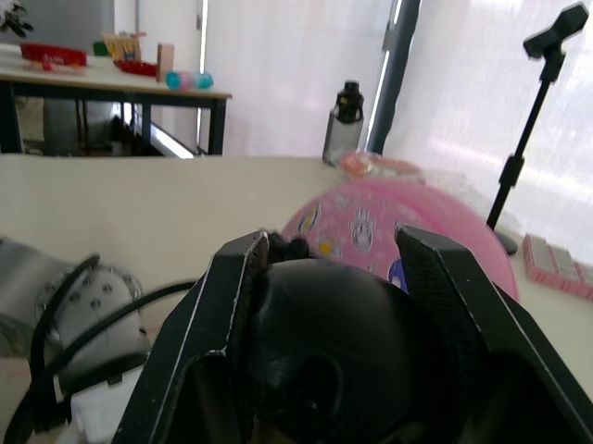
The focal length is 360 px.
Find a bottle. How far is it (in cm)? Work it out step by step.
Position in the image: (346, 119)
Opposite edges: (329, 120), (362, 126)
Size in pixels = √((362 − 329)² + (126 − 120)²) = 34 px
True size ≈ 8.4 cm
Distance from the camera = focal length × true size / size in pixels = 360 × 8.4 / 34 = 88.9 cm
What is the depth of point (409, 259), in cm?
8.7
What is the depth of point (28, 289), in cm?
19.7
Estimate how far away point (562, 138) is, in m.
0.73
